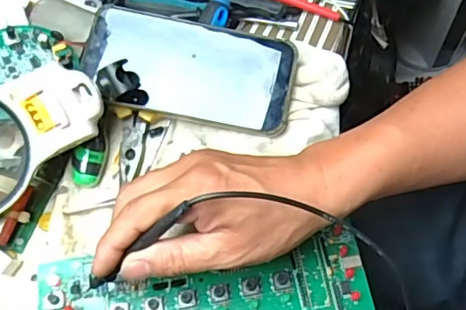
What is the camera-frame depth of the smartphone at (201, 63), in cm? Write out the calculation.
Edges: (84, 48), (291, 93)
Real span across the view ~ 16.8 cm
Span in the image = sqrt((291 - 84)**2 + (93 - 48)**2) = 212 px
Focal length ~ 530 px
Distance = focal length * real span / span in the image = 530 * 16.8 / 212 = 42.0 cm
